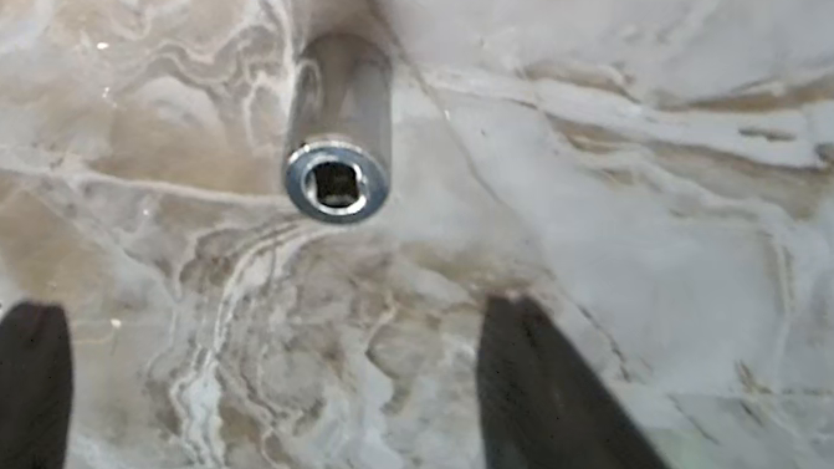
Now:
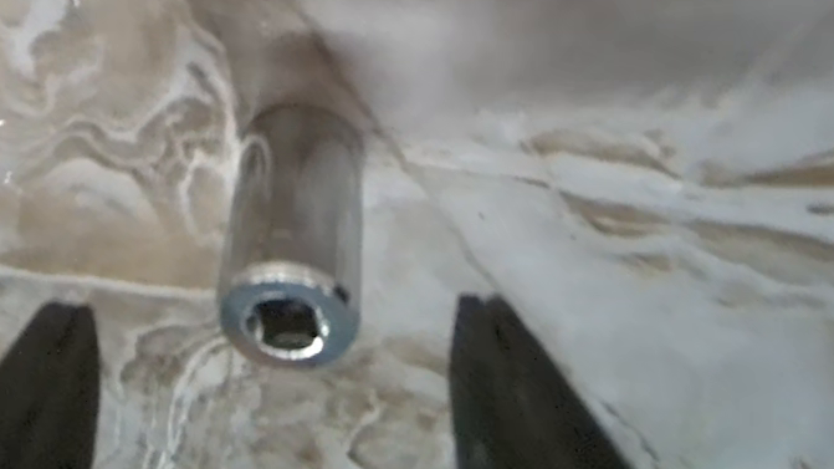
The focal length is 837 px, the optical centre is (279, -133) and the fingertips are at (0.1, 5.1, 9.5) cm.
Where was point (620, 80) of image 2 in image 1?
[594, 18]
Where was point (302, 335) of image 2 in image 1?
[347, 196]
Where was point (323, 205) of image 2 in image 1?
[364, 113]
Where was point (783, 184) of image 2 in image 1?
[719, 110]
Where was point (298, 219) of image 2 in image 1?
[344, 122]
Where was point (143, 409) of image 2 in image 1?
[196, 308]
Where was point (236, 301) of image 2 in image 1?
[298, 165]
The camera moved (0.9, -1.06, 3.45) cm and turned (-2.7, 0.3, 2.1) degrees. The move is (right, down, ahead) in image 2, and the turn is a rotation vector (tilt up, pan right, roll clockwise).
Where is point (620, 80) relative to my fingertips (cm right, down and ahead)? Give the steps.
Same point in image 1: (594, 18)
Lens distortion: small
Without the rotation = (594, 18) rotated by (2.7, -0.3, -2.1) degrees = (591, -34)
Disparity in y = -34 - 80 = -114 px
Pixels from centre = -34 - (-133) = 99 px
Depth = (focal length * move down - pixels from centre * move ahead) / disparity = (837 * (-1.06) - 99 * 3.45) / (-114) = (-887.22 - 341.55) / (-114) = -1228.77 / (-114) = 10.8 cm
Right of the camera = (x - centre x) * depth / focal length = (620 - 279) * 10.8 / 837 = 4.4 cm
Down from the camera = (y - centre y) * depth / focal length = (80 - (-133)) * 10.8 / 837 = 2.7 cm
Offset = (right, down, depth) - fingertips = (4.4, 2.7, 10.8) - (0.1, 5.1, 9.5) = (4.3, -2.4, 1.3) cm
Would the fingertips close on that exact spot? no
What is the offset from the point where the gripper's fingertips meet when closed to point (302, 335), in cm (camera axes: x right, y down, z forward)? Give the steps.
Same point in image 1: (347, 196)
Lens distortion: small
Without the rotation = (347, 196) rotated by (2.7, -0.3, -2.1) degrees = (353, 149)
Disparity in y = 149 - 335 = -186 px
Pixels from centre = 149 - (-133) = 282 px
Depth = (focal length * move down - pixels from centre * move ahead) / disparity = (837 * (-1.06) - 282 * 3.45) / (-186) = (-887.22 - 972.9) / (-186) = -1860.12 / (-186) = 10.0 cm
Right of the camera: about 0.3 cm
Down from the camera: about 5.2 cm
Offset = (right, down, depth) - fingertips = (0.3, 5.2, 10.0) - (0.1, 5.1, 9.5) = (0.2, 0.1, 0.5) cm
Would the fingertips close on that exact spot? yes
